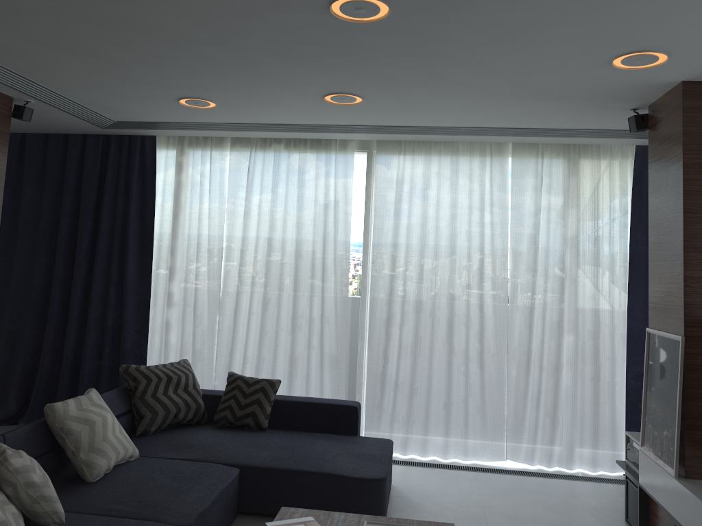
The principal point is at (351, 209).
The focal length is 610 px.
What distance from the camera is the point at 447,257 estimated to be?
16.3ft

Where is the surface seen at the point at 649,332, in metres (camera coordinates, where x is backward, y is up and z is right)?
(-3.55, -0.72, 1.75)

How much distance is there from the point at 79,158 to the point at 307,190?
2081mm

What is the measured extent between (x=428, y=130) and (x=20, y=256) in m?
3.72

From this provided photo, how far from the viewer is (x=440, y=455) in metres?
4.79

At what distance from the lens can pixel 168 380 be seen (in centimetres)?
422

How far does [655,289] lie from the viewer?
3.50 m

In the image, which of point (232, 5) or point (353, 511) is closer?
point (232, 5)

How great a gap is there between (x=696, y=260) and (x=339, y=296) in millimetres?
2740

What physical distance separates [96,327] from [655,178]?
4.48 meters

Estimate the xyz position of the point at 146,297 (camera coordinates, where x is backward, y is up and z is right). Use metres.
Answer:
(-5.21, -0.76, -1.76)

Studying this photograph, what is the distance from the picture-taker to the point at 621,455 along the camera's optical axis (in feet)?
15.3

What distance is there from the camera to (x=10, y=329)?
17.3 feet

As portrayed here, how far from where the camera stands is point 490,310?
487 cm

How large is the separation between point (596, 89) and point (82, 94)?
10.7ft

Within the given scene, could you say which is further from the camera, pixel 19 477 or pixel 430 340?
pixel 430 340

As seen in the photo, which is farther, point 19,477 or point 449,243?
point 449,243

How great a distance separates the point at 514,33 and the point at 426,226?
8.00 ft

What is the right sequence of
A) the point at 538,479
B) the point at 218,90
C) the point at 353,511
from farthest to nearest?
the point at 538,479 → the point at 218,90 → the point at 353,511

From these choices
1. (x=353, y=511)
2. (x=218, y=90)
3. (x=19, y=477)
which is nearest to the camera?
(x=19, y=477)

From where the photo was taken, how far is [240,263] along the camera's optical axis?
5137 mm

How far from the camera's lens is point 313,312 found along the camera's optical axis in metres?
5.08

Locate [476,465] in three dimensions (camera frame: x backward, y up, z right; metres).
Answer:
(-4.70, -1.99, 0.98)
